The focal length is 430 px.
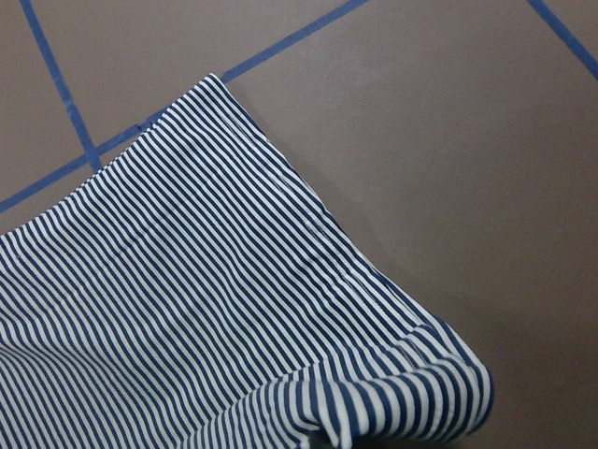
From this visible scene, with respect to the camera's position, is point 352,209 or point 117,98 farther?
point 117,98

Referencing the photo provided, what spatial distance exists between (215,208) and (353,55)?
0.177 meters

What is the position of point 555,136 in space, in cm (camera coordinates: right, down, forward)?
(19.6, -6.7, 33.0)

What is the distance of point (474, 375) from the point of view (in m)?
0.254

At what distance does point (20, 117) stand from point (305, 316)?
33.0 centimetres

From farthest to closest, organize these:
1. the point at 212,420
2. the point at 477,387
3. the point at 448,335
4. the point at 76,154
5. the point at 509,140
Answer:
the point at 76,154
the point at 509,140
the point at 212,420
the point at 448,335
the point at 477,387

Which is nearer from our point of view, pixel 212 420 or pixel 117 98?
pixel 212 420

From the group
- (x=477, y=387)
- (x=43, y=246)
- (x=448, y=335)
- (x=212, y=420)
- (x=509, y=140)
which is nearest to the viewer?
(x=477, y=387)

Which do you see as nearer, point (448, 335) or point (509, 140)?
point (448, 335)

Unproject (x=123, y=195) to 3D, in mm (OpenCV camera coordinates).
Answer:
(-148, -23, 362)

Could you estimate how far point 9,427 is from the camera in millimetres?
331

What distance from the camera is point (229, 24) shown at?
15.76 inches

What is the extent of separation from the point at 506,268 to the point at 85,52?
42.1 cm

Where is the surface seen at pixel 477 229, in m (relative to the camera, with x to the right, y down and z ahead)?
(0.132, 0.005, 0.322)

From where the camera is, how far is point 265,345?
31.4cm

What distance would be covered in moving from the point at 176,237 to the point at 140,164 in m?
0.075

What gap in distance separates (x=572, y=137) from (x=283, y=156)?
0.222 m

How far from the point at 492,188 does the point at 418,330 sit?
12.6cm

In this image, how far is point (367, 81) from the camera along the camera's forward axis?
365mm

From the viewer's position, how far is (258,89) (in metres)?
0.378

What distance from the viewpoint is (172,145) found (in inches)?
14.56

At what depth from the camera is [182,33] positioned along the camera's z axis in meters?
0.406

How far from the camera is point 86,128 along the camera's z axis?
1.291 feet
